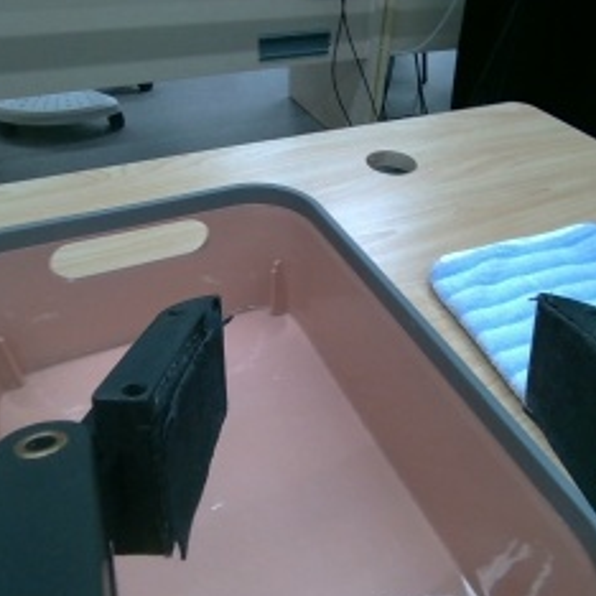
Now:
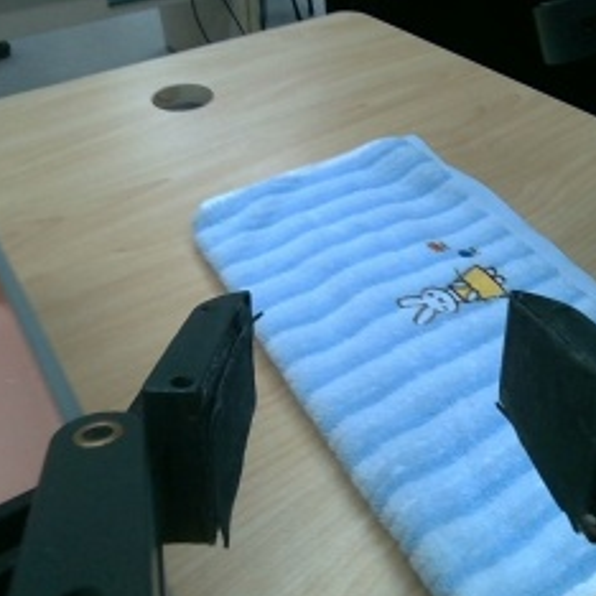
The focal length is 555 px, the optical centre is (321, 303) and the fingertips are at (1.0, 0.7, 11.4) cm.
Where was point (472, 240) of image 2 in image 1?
out of view
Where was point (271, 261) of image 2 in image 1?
[502, 312]
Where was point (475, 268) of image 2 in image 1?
out of view
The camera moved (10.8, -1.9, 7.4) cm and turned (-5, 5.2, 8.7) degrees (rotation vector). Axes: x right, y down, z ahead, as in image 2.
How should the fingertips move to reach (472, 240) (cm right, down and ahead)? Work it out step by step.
Same point in image 1: out of view, so can't triangulate
Depth by eye ≈ 30.3 cm
Right of the camera = (x − centre x) × depth ÷ focal length = (472 − 321) × 30.3 ÷ 555 = 8.2 cm
Down from the camera = (y − centre y) × depth ÷ focal length = (240 − 303) × 30.3 ÷ 555 = -3.4 cm
Offset = (right, down, depth) − fingertips = (8.2, -3.4, 30.3) − (1.0, 0.7, 11.4) = (7.2, -4.1, 18.9) cm
Would the fingertips close on that exact spot? no
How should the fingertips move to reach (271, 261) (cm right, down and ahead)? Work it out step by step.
Same point in image 1: (502, 312)
Lens distortion: small
Without the rotation = (502, 312) rotated by (5, -5.2, -8.7) degrees = (444, 241)
Disparity in x = 444 − 271 = 173 px
Pixels from centre = 444 − 321 = 123 px
Depth = (focal length × move right − pixels from centre × move ahead) ÷ disparity = (555 × 10.8 − 123 × 7.4) ÷ 173 = (5994 − 910.2) ÷ 173 = 5083.8 ÷ 173 = 29.4 cm
Right of the camera = (x − centre x) × depth ÷ focal length = (271 − 321) × 29.4 ÷ 555 = -2.6 cm
Down from the camera = (y − centre y) × depth ÷ focal length = (261 − 303) × 29.4 ÷ 555 = -2.2 cm
Offset = (right, down, depth) − fingertips = (-2.6, -2.2, 29.4) − (1.0, 0.7, 11.4) = (-3.6, -2.9, 18.0) cm
Would the fingertips close on that exact spot? no
